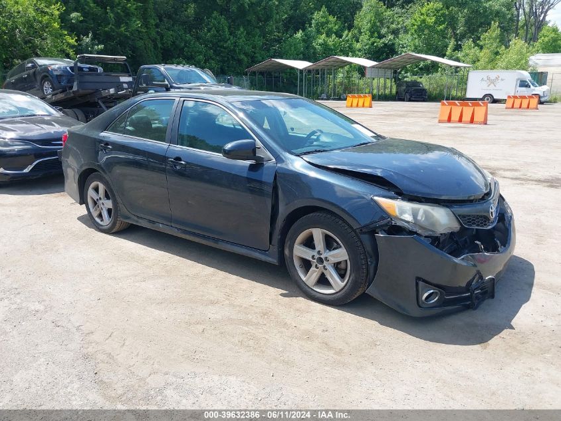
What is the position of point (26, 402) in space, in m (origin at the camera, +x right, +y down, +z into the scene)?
(-1.41, 1.07, 2.77)

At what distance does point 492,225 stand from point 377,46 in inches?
2063

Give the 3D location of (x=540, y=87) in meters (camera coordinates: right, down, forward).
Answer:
(19.07, -9.01, 36.45)

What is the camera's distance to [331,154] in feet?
13.4

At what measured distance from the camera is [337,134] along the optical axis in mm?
4719

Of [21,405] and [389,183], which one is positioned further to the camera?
[389,183]

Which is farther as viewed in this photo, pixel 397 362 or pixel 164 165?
pixel 164 165

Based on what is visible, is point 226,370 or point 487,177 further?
point 487,177

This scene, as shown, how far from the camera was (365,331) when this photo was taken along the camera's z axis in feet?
11.4

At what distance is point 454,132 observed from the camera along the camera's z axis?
1575cm

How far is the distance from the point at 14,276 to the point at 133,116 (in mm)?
1951

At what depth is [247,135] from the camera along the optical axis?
4222mm

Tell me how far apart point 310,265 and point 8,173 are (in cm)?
583

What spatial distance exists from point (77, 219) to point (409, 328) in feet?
14.8

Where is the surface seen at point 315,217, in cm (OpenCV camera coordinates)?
(26, 5, 373)

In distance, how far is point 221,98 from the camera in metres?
4.59

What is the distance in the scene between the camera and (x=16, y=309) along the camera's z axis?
3872mm

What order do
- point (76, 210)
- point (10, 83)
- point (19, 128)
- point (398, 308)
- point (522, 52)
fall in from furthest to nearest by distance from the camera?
1. point (522, 52)
2. point (10, 83)
3. point (19, 128)
4. point (76, 210)
5. point (398, 308)

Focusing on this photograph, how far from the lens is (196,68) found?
15.2m

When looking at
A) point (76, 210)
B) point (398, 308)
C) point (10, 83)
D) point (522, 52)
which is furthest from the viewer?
point (522, 52)

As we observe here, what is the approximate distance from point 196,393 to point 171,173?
7.69ft

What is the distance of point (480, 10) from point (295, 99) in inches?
2438

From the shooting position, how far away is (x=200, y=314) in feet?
12.3
